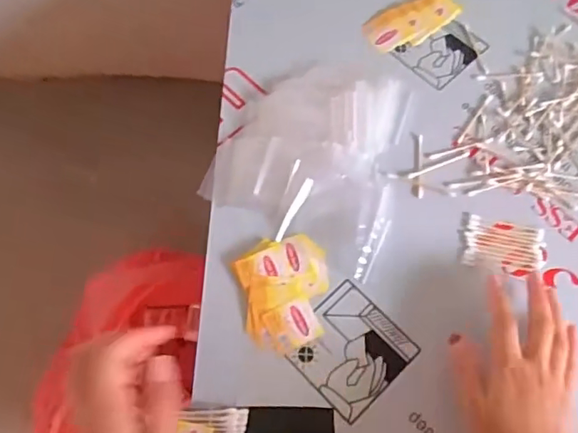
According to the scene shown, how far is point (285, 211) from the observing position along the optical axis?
1.718 feet

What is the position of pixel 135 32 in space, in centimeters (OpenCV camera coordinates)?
(-28.4, -34.4, 103.7)

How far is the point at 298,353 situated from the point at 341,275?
0.081 meters

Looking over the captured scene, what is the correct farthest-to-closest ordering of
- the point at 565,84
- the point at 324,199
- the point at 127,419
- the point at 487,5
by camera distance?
the point at 487,5, the point at 565,84, the point at 324,199, the point at 127,419

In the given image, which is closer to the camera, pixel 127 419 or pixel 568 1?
pixel 127 419

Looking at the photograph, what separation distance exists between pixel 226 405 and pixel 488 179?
1.073 ft

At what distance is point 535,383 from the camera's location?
0.405 meters

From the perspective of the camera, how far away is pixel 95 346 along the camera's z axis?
36.6cm

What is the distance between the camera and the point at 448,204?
526 millimetres

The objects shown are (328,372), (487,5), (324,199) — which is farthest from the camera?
(487,5)

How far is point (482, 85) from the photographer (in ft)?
1.918

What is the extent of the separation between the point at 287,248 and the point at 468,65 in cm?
29.9

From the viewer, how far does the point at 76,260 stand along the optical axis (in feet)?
3.687

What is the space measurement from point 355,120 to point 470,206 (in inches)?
5.72

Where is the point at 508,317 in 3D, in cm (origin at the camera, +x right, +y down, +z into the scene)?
(18.1, 8.3, 43.6)

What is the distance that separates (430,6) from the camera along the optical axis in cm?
63.5

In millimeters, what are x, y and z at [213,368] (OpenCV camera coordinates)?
(-65, 132, 476)

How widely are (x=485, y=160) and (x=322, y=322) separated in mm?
234

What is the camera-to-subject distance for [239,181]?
541 mm

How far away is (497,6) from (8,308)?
0.938 metres

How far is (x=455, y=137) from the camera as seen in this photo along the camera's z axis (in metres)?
0.559

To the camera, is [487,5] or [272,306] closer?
[272,306]
